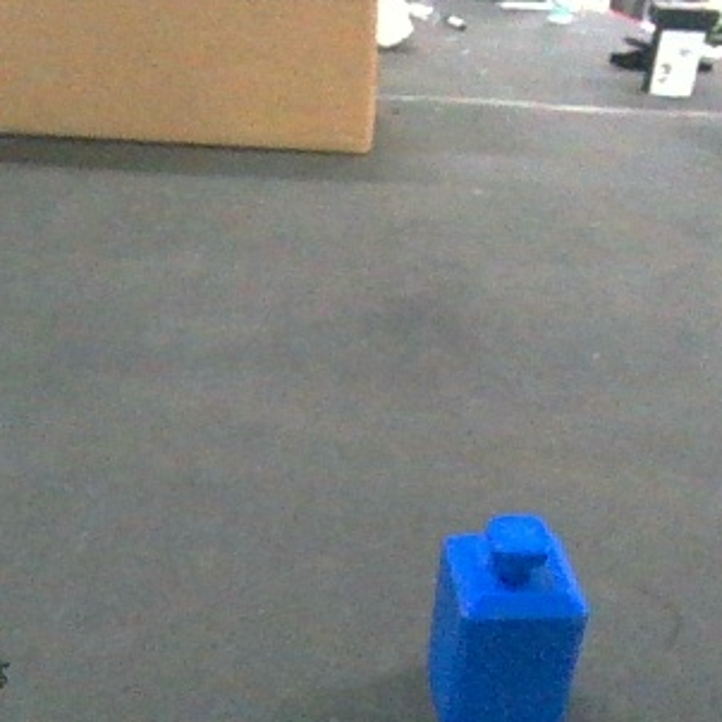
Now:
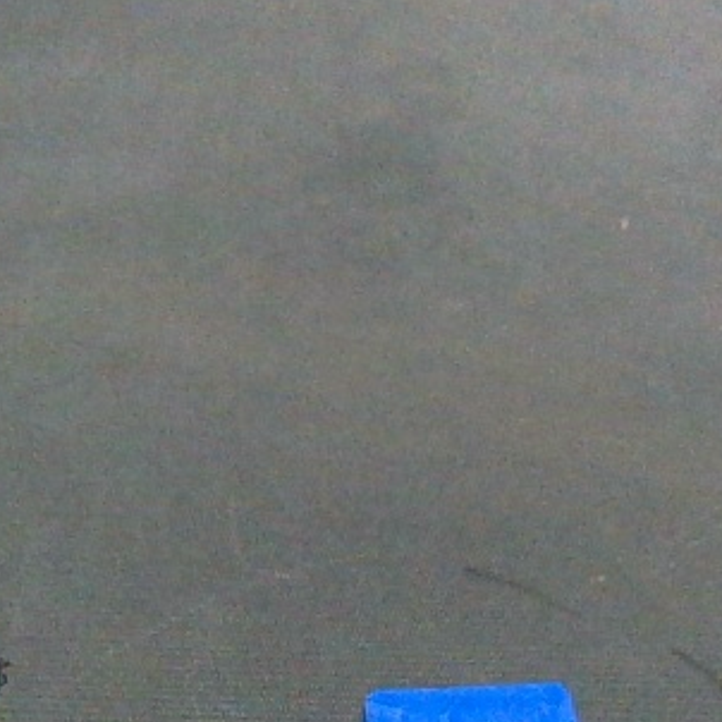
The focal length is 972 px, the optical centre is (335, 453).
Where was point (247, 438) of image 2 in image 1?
[341, 474]
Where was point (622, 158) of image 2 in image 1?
[594, 318]
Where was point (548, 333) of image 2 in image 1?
[544, 419]
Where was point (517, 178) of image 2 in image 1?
[518, 329]
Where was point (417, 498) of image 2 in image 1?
[459, 506]
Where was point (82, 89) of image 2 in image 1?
[197, 276]
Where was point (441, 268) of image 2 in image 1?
[466, 382]
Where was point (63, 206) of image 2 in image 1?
[195, 346]
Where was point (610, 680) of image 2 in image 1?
[593, 599]
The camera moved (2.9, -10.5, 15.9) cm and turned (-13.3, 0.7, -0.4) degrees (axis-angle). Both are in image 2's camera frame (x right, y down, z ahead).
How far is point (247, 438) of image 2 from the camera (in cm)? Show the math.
Match in image 1: (341, 474)
Lens distortion: small
With the camera's turn undone = (341, 474) rotated by (13.3, -0.7, 0.4) degrees = (330, 245)
Shift in y = 245 - 438 = -193 px
Pixels from centre = 245 - 453 = -208 px
Depth = (focal length * move down - pixels from centre * move ahead) / shift = (972 * (-10.5) - (-208) * 15.9) / (-193) = (-10206 - (-3307.2)) / (-193) = -6898.8 / (-193) = 35.7 cm
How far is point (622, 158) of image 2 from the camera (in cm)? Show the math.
Match in image 1: (594, 318)
Lens distortion: small
With the camera's turn undone = (594, 318) rotated by (13.3, -0.7, 0.4) degrees = (599, 79)
Shift in y = 79 - 158 = -79 px
Pixels from centre = 79 - 453 = -374 px
Depth = (focal length * move down - pixels from centre * move ahead) / shift = (972 * (-10.5) - (-374) * 15.9) / (-79) = (-10206 - (-5946.6)) / (-79) = -4259.4 / (-79) = 53.9 cm
